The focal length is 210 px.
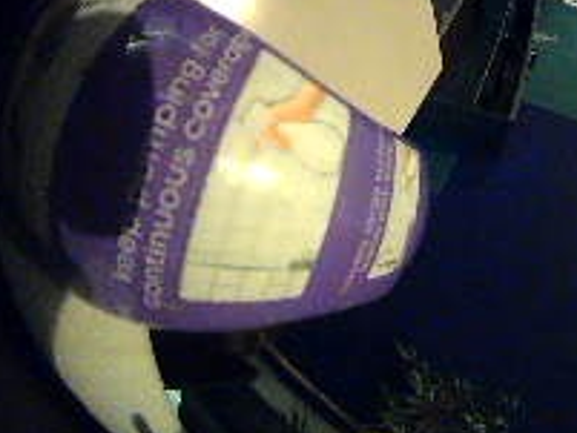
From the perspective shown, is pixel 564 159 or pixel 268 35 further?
pixel 564 159

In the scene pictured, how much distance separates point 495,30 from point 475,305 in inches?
89.25

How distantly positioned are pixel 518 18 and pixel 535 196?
63.03 inches

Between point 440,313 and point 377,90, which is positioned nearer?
point 377,90

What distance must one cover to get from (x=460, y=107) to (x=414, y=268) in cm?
108.3

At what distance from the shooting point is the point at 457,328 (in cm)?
102.8

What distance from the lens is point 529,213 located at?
0.849m

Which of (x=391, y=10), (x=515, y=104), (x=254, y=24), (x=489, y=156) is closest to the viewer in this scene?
(x=254, y=24)

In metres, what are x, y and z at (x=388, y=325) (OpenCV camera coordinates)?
(0.567, 0.751, 1.308)

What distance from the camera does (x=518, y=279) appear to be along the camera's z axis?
2.768ft

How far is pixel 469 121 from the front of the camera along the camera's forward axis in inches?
36.27

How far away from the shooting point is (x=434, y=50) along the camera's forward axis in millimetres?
358

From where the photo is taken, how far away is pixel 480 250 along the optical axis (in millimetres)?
1036

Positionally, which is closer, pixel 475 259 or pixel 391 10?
pixel 391 10

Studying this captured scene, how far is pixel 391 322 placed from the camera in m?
1.302

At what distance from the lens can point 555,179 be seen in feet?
2.388

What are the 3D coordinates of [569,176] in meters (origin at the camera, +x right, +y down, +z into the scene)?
(1.876, -0.056, 0.644)

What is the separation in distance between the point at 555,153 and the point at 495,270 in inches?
41.49

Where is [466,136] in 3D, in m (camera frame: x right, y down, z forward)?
(1.182, -0.480, 1.052)

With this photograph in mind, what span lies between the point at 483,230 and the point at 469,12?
1935 mm

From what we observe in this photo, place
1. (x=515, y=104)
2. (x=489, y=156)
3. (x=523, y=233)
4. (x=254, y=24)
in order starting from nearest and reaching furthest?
(x=254, y=24), (x=515, y=104), (x=523, y=233), (x=489, y=156)

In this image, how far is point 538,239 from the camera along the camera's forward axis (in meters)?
0.789

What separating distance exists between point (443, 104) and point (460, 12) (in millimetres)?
1043
